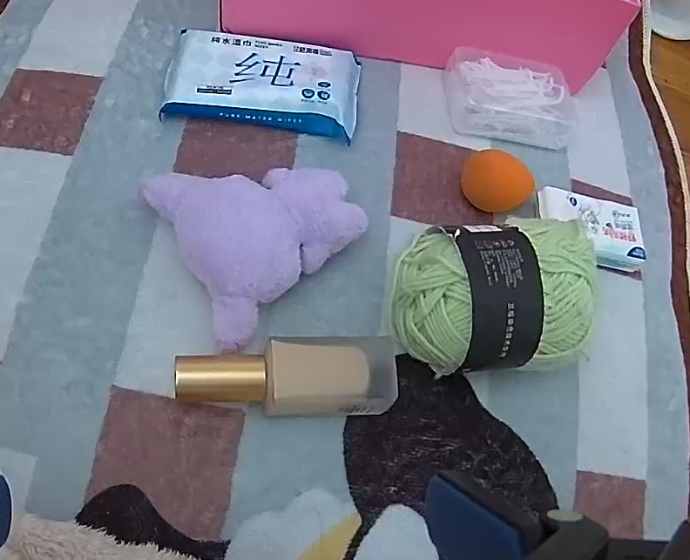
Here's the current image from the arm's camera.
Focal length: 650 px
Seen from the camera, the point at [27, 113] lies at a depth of 0.38 metres.
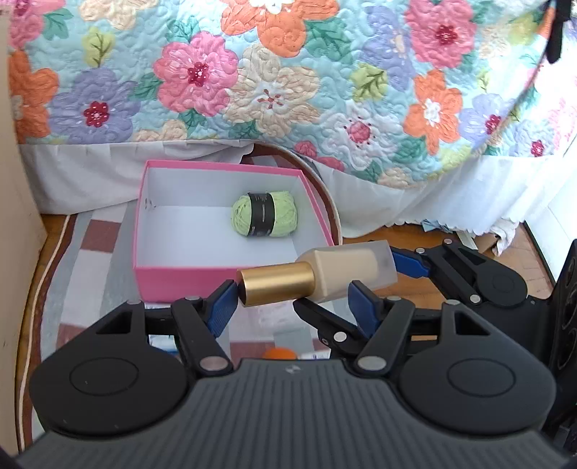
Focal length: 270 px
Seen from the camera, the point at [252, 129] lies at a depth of 0.46 metres.
